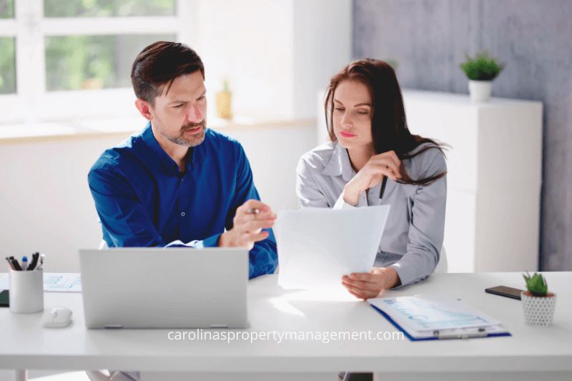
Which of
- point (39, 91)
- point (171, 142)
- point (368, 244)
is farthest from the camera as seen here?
point (39, 91)

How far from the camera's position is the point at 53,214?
7.45 m

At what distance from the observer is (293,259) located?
3.69m

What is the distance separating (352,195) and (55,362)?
1500 millimetres

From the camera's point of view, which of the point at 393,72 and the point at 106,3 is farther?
the point at 106,3

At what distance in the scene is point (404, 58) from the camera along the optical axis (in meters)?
8.23

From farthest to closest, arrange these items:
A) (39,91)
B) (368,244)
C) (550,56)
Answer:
(39,91)
(550,56)
(368,244)

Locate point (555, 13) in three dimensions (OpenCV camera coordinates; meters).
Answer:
(1.23, -0.81, 6.57)

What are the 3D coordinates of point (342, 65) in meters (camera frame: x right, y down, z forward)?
(0.34, -0.76, 8.77)

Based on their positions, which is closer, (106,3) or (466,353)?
(466,353)

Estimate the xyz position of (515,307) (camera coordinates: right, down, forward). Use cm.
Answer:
(59, 30, 372)

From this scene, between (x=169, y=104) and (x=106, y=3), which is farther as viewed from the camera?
(x=106, y=3)

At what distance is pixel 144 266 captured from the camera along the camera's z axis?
3259 mm

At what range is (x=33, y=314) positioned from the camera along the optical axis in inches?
142

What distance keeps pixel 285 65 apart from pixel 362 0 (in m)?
0.61

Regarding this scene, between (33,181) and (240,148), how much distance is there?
2.82m

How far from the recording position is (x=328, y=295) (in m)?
3.87

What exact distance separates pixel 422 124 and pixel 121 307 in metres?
4.03

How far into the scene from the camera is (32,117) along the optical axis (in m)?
8.36

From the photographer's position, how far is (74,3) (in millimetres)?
8394

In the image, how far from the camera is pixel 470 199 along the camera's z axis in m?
6.75

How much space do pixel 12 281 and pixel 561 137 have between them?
3654 millimetres

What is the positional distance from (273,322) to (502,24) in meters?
3.90
